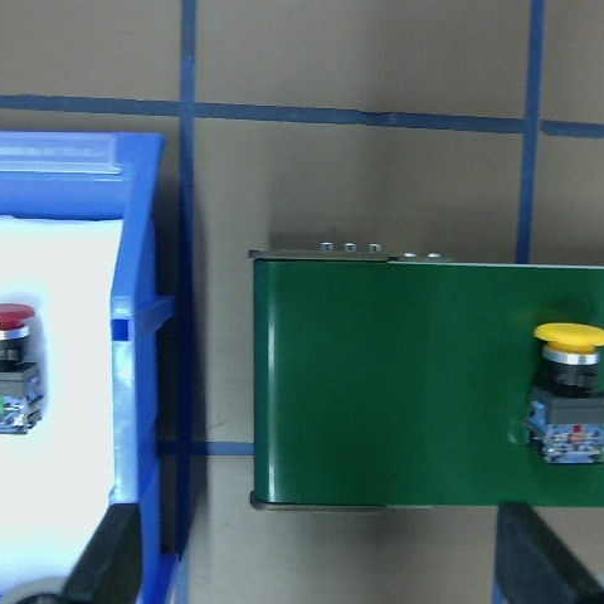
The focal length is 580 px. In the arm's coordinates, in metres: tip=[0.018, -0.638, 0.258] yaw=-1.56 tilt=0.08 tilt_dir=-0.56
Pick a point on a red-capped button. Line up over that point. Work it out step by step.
Red-capped button: pixel (5, 317)
Going straight down, the gripper lands at: (289, 384)
Offset right in the image ≈ -0.169 m
Offset up in the image ≈ 0.044 m
Image right, in the arm's axes = (cos(yaw), sin(yaw)) = (cos(-1.56), sin(-1.56)) = (0.011, -1.000)
Image up, in the arm's axes = (-sin(yaw), cos(yaw)) = (1.000, 0.011)
Move = offset right × image right + offset up × image up = -0.169 × (0.011, -1.000) + 0.044 × (1.000, 0.011) = (0.042, 0.169) m
Goal = tip + move = (0.018, -0.638) + (0.042, 0.169) = (0.060, -0.469) m
Distance to move = √(0.042² + 0.169²) = 0.174 m
Lined up before the move (within 0.02 m)? 0.174 ≥ 0.02, so no
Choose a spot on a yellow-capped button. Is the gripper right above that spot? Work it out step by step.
Yellow-capped button: pixel (561, 336)
Going straight down, the gripper lands at: (289, 384)
Offset right in the image ≈ 0.160 m
Offset up in the image ≈ 0.026 m
Image right, in the arm's axes = (cos(yaw), sin(yaw)) = (cos(-1.56), sin(-1.56)) = (0.011, -1.000)
Image up, in the arm's axes = (-sin(yaw), cos(yaw)) = (1.000, 0.011)
Move = offset right × image right + offset up × image up = 0.160 × (0.011, -1.000) + 0.026 × (1.000, 0.011) = (0.028, -0.160) m
Goal = tip + move = (0.018, -0.638) + (0.028, -0.160) = (0.046, -0.798) m
Distance to move = √(0.028² + (-0.160)²) = 0.162 m
Lined up (within 0.02 m)? 0.162 ≥ 0.02, so no
